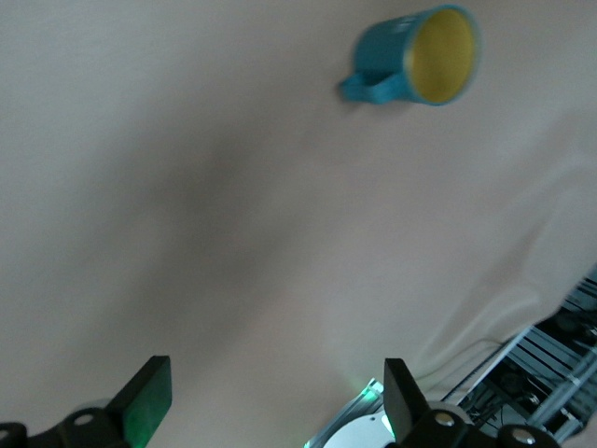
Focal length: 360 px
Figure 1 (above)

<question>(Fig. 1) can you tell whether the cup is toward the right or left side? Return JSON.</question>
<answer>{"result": "right"}</answer>
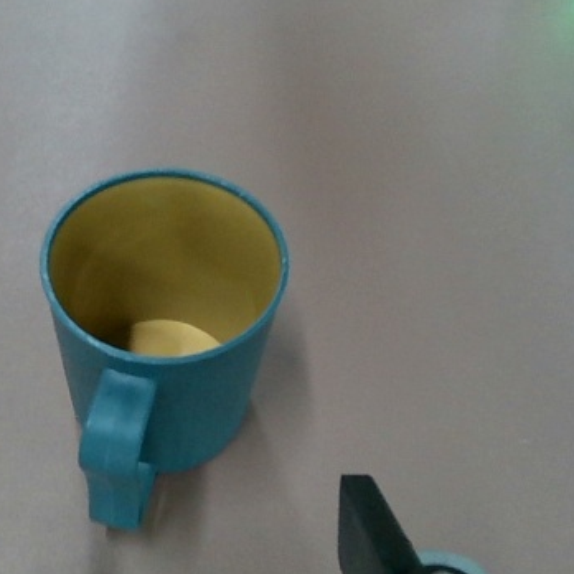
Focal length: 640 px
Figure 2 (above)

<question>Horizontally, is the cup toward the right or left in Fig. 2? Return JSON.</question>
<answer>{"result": "left"}</answer>
